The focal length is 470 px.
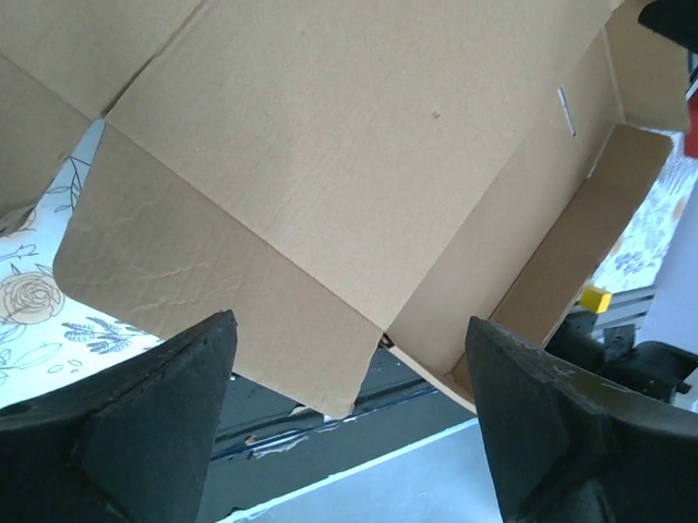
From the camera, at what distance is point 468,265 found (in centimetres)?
40.6

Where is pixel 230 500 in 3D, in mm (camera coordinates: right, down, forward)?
(-84, 171, 332)

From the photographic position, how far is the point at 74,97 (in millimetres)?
150

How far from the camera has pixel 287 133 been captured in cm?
20.0

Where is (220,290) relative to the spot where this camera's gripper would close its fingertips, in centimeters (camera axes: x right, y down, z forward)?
(-5.3, -0.8, 4.6)

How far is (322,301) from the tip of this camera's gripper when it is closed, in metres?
0.087

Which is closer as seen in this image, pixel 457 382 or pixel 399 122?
pixel 399 122

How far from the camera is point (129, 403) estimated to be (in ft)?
0.262

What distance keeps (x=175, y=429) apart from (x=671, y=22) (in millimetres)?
407

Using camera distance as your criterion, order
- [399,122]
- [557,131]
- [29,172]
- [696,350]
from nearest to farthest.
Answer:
1. [29,172]
2. [399,122]
3. [557,131]
4. [696,350]

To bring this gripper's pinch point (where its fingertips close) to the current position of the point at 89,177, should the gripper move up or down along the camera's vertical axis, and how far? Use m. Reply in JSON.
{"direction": "up", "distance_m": 0.048}

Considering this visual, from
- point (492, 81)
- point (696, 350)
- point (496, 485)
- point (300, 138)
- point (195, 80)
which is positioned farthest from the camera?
point (696, 350)

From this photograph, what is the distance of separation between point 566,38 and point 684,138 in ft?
1.399

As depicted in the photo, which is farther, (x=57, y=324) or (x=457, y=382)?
(x=457, y=382)

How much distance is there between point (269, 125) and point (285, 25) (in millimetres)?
39

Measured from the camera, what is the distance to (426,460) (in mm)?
485

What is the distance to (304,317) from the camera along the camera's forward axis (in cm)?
22.8

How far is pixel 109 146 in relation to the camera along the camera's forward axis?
0.160m

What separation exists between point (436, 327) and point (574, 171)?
20.9 cm

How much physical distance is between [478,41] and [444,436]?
38.7 cm

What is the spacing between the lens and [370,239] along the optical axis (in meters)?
0.245

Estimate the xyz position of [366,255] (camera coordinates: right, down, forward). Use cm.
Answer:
(1.0, -0.3, 24.8)

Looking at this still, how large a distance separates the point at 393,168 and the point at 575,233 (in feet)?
0.953

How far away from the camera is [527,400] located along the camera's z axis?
3.68 inches

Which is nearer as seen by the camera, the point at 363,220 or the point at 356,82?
the point at 356,82

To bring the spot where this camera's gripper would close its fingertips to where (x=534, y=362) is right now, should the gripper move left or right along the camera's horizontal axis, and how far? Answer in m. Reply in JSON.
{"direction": "right", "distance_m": 0.039}

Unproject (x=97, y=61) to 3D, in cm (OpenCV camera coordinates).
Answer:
(-8.2, -6.5, 15.3)
